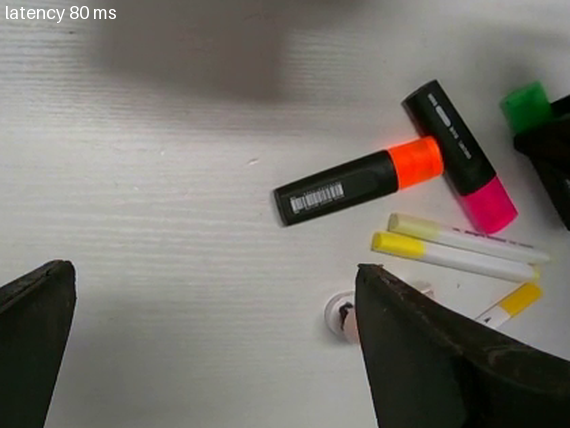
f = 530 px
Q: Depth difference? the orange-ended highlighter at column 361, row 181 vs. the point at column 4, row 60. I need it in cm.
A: About 5.6 cm.
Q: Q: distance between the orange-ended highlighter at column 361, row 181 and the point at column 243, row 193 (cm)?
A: About 7.1 cm.
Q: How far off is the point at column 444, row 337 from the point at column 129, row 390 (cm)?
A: About 25.7 cm.
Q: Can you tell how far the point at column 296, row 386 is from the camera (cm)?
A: About 33.9 cm.
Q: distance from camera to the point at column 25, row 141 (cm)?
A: About 27.7 cm.
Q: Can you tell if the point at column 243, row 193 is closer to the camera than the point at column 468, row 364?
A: Nope.
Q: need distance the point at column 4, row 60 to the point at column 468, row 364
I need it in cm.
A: About 27.9 cm.
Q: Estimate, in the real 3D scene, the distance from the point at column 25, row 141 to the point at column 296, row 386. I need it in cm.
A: About 21.9 cm.
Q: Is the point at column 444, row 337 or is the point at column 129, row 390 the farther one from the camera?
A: The point at column 129, row 390.
